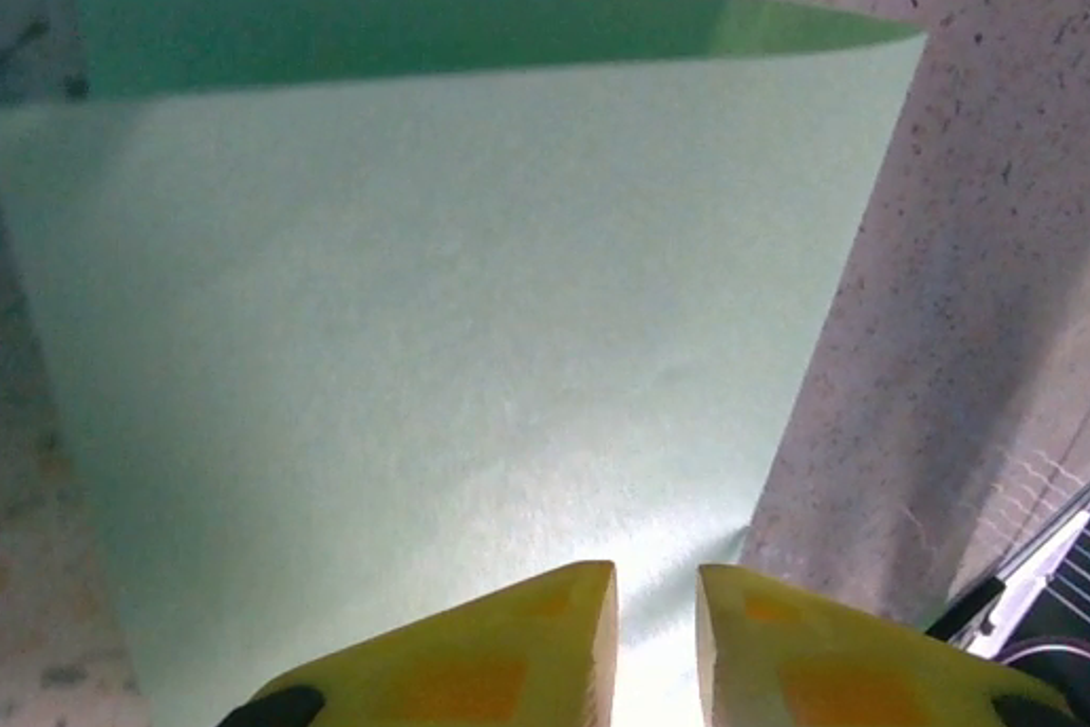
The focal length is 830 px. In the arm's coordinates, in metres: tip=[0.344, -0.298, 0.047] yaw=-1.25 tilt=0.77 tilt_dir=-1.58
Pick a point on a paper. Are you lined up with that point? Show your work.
Paper: pixel (402, 347)
Spot straight below the gripper: (483, 430)
Error right in the picture ≈ -0.010 m
Error up in the picture ≈ 0.027 m
Picture right, in the arm's axes = (cos(yaw), sin(yaw)) = (cos(-1.25), sin(-1.25)) = (0.315, -0.949)
Picture up, in the arm's axes = (-sin(yaw), cos(yaw)) = (0.949, 0.315)
Move = error right × picture right + error up × picture up = -0.010 × (0.315, -0.949) + 0.027 × (0.949, 0.315) = (0.022, 0.018) m
Target = tip + move = (0.344, -0.298) + (0.022, 0.018) = (0.366, -0.280) m
Length of the move = √(0.022² + 0.018²) = 0.028 m
Lined up (within 0.02 m)? 0.028 ≥ 0.02, so no
